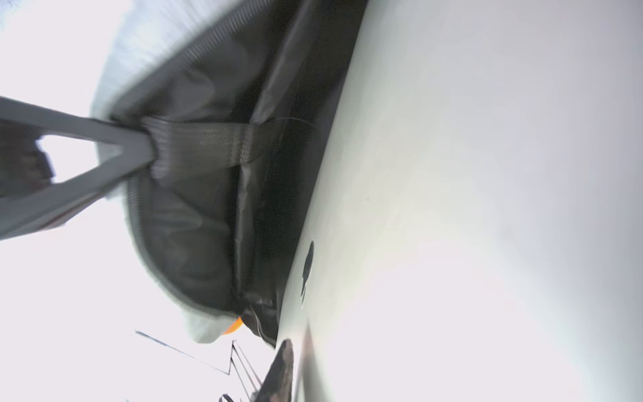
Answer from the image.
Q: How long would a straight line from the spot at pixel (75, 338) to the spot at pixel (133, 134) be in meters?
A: roughly 0.560 meters
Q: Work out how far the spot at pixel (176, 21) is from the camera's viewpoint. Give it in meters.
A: roughly 0.093 meters
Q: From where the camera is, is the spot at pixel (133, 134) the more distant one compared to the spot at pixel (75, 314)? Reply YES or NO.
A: NO
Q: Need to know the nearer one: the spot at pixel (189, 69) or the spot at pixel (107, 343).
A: the spot at pixel (189, 69)
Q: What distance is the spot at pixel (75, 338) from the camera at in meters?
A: roughly 0.434 meters
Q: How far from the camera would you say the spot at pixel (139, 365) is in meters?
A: roughly 0.474 meters
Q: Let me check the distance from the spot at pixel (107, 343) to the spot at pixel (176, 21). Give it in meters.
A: roughly 0.610 meters
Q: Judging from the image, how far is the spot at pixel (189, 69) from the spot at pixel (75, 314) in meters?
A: roughly 0.583 meters
